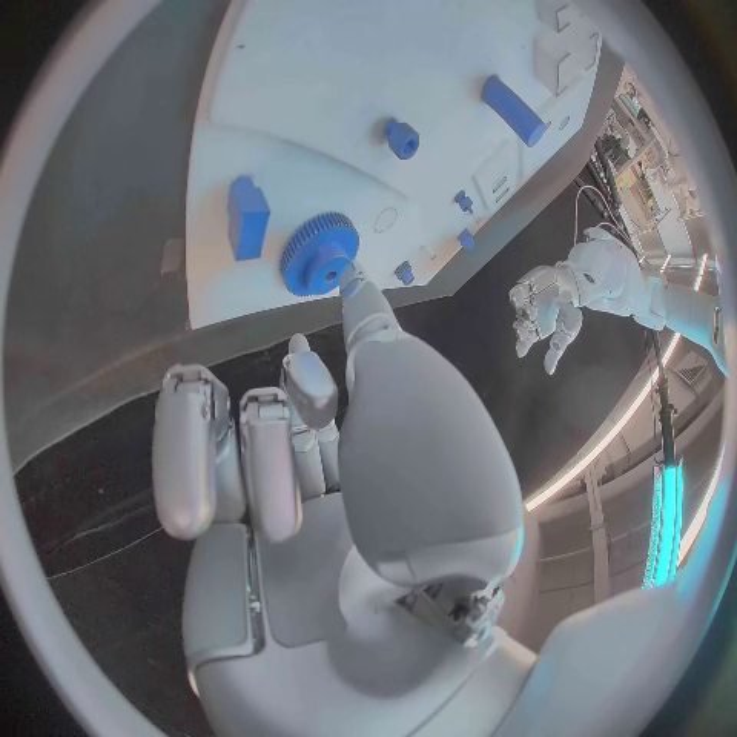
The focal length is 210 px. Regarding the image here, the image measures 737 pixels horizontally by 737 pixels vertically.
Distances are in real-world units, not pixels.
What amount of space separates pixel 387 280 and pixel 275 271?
17.0 centimetres

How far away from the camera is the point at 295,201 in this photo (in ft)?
0.337

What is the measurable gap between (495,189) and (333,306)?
0.809 ft

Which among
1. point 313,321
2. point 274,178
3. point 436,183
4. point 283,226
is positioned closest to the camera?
point 274,178

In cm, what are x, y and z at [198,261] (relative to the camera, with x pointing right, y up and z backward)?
(-9.0, 4.7, -8.9)

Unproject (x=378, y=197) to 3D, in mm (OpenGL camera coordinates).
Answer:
(13, 103, -137)

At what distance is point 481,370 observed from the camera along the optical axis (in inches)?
36.61

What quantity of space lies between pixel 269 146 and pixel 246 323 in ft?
0.411

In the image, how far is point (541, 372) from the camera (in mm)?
833

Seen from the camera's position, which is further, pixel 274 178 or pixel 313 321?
pixel 313 321

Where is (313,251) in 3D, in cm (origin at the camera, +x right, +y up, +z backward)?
(-3.2, 6.2, -12.8)

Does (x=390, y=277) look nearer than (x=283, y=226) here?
No

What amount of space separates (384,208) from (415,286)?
0.759 ft

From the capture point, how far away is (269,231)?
0.350ft

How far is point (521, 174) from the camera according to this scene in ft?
0.624

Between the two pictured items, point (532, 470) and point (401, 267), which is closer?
point (401, 267)

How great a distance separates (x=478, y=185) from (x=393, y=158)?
0.145m

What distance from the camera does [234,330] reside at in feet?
0.528

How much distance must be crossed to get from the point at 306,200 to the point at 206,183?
58 mm

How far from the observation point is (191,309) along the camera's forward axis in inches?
4.27

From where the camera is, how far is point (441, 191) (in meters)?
0.168

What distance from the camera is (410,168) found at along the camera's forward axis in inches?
4.93

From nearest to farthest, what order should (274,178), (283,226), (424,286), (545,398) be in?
(274,178) → (283,226) → (424,286) → (545,398)
